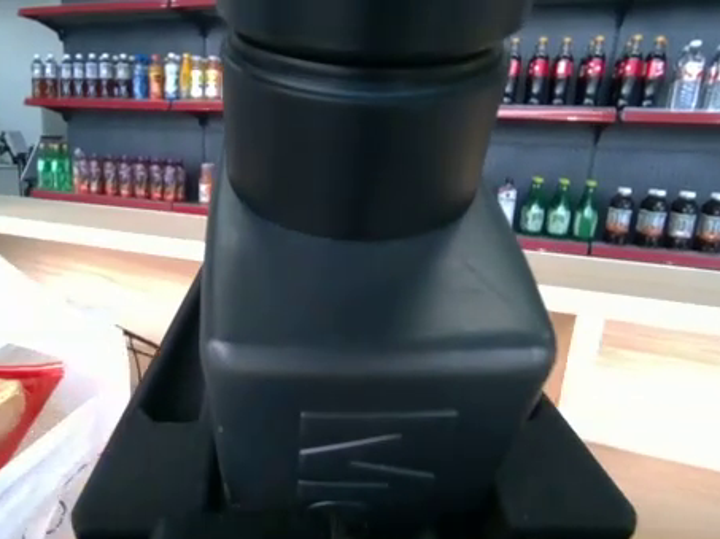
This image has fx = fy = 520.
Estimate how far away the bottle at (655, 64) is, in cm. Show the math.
Actual size ≈ 19.2 cm
Opposite edges: (651, 105), (658, 37)
Apparent size = √((658 − 651)² + (105 − 37)²) = 68 px
Distance = focal length × actual size ÷ apparent size = 520 × 19.2 ÷ 68 = 146.8 cm
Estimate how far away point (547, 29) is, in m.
1.56
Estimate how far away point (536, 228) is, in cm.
167.7
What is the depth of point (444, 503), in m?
0.07
